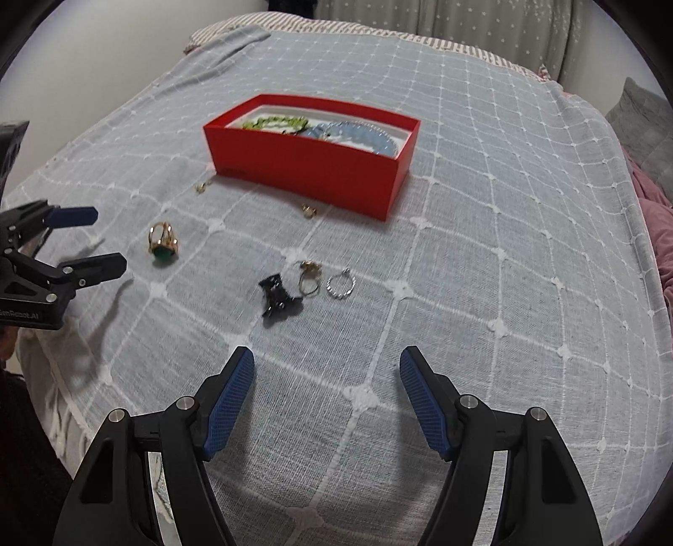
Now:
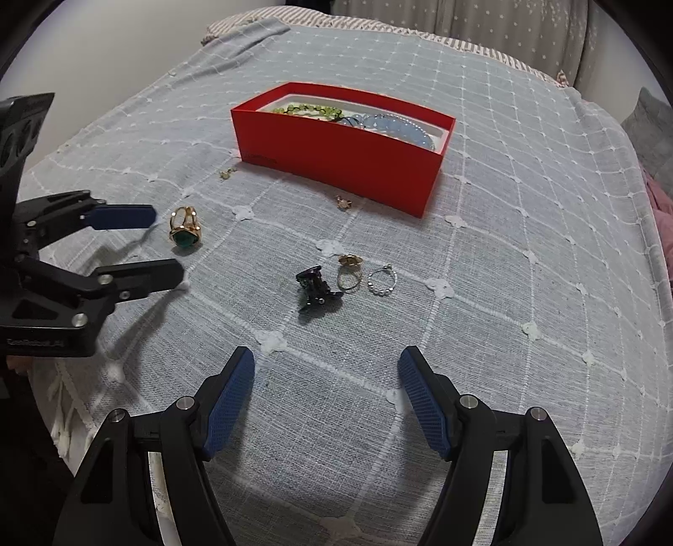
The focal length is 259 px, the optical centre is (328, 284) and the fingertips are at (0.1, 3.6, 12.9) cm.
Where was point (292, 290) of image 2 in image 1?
[258, 296]
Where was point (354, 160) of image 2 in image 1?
[317, 169]
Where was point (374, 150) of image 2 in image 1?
[335, 160]
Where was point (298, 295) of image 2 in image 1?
[263, 300]
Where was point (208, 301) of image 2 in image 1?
[183, 309]
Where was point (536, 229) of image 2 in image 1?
[508, 226]
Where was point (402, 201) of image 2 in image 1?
[366, 206]
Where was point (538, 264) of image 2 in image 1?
[508, 260]
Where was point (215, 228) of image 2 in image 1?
[191, 241]
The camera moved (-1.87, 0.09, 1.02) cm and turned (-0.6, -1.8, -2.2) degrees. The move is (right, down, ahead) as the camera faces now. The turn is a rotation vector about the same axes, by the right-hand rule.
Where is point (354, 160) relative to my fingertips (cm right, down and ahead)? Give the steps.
Match in image 1: (317, 169)
Lens distortion: too large to triangulate
Estimated depth: about 17.5 cm
Right of the camera: about 1.9 cm
Down from the camera: about -9.2 cm
From the fingertips = (right, down, depth) - fingertips = (1.9, -9.2, 17.5) - (0.1, 3.6, 12.9) = (1.8, -12.8, 4.6) cm
Between the fingers? no
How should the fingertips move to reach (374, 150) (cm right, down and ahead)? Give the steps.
Match in image 1: (335, 160)
Lens distortion: too large to triangulate
Estimated depth: about 16.1 cm
Right of the camera: about 3.2 cm
Down from the camera: about -9.3 cm
From the fingertips = (right, down, depth) - fingertips = (3.2, -9.3, 16.1) - (0.1, 3.6, 12.9) = (3.1, -12.9, 3.2) cm
Between the fingers? no
